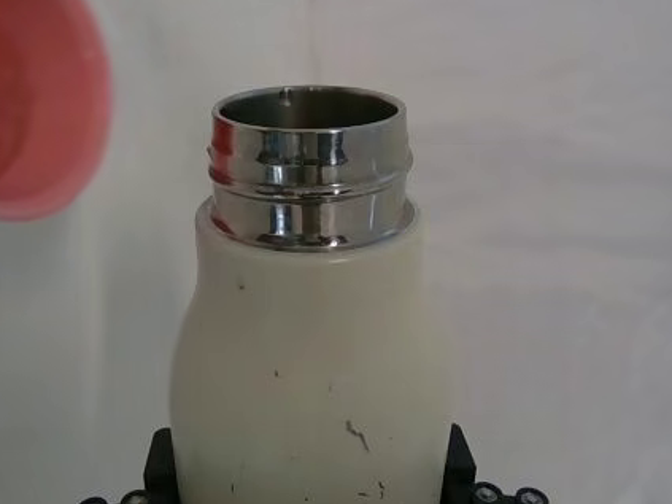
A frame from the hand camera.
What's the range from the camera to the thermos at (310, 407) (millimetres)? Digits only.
128
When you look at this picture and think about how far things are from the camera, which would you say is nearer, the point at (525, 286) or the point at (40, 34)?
point at (40, 34)
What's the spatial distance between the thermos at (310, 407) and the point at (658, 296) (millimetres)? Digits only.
372
